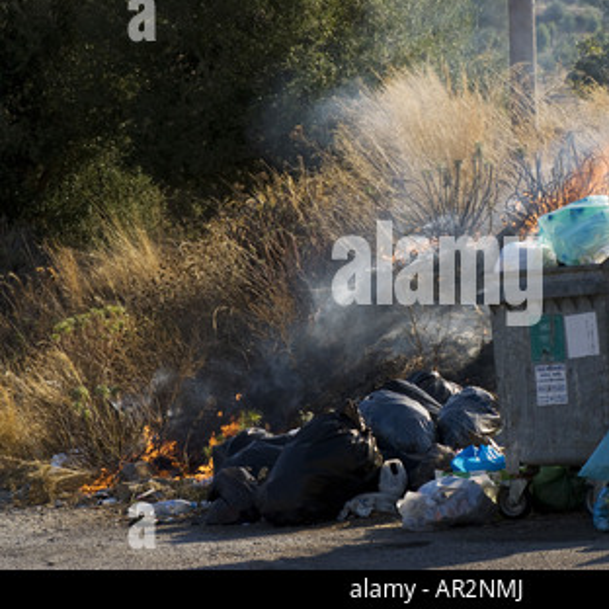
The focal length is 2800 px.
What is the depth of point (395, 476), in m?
15.664
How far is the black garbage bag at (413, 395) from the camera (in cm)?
1770.3
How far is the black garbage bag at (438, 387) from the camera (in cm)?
1856.2
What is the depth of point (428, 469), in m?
15.949
